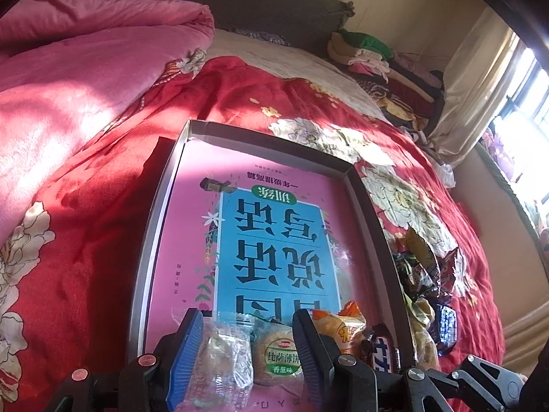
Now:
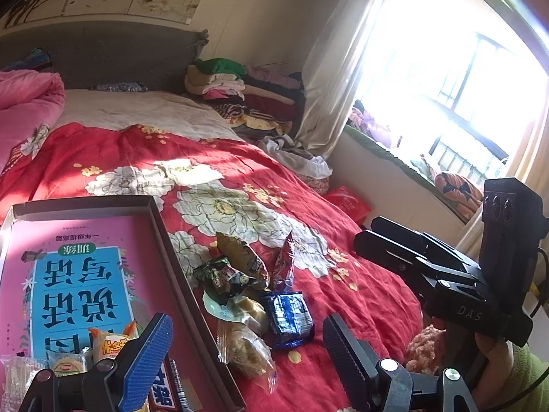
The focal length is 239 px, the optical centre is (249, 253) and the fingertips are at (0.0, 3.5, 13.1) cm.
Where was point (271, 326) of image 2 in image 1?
[433, 332]
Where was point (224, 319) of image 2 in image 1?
[416, 318]
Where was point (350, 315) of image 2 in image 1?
[473, 342]
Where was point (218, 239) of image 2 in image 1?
[408, 234]
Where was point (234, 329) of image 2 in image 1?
[417, 329]
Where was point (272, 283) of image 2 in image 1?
[440, 293]
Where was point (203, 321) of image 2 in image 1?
[407, 316]
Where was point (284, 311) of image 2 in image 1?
[445, 322]
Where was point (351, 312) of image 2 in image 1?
[473, 339]
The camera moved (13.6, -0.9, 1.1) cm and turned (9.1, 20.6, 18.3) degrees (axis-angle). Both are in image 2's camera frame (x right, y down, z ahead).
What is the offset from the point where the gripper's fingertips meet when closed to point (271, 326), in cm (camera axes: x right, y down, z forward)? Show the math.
In image 1: (433, 332)
Lens distortion: too large to triangulate
Depth by eye ≈ 25.8 cm
Right of the camera ≈ 2.5 cm
Down from the camera ≈ 8.2 cm
From the fingertips = (right, down, depth) − fingertips = (2.5, 8.2, 25.8) − (0.0, 3.5, 13.1) = (2.5, 4.7, 12.7) cm
Would closing now pinch that exact spot? no
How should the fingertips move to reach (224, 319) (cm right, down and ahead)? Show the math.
In image 1: (416, 318)
Lens distortion: too large to triangulate
Depth by eye ≈ 22.2 cm
Right of the camera ≈ -2.4 cm
Down from the camera ≈ 6.4 cm
From the fingertips = (right, down, depth) − fingertips = (-2.4, 6.4, 22.2) − (0.0, 3.5, 13.1) = (-2.4, 2.9, 9.1) cm
Would closing now pinch that exact spot? no
